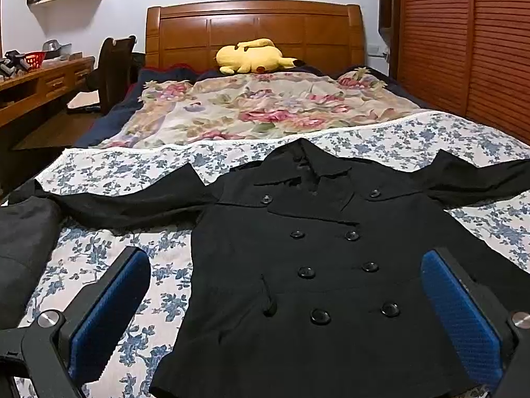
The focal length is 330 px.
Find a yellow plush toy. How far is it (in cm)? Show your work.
Pixel: (259, 54)
Edge pixels: (217, 63), (281, 52)
Apparent size = sqrt((281 - 217)^2 + (63 - 52)^2) = 65 px
True size ≈ 36.9 cm
Distance = focal length * true size / apparent size = 330 * 36.9 / 65 = 187.3 cm
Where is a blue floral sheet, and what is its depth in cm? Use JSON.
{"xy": [527, 228], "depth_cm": 48.3}
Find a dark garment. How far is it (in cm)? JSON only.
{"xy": [311, 318], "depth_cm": 32.2}
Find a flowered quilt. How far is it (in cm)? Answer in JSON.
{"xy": [270, 104], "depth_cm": 137.4}
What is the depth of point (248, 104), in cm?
138.6
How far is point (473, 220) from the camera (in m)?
0.541
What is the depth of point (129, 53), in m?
1.492
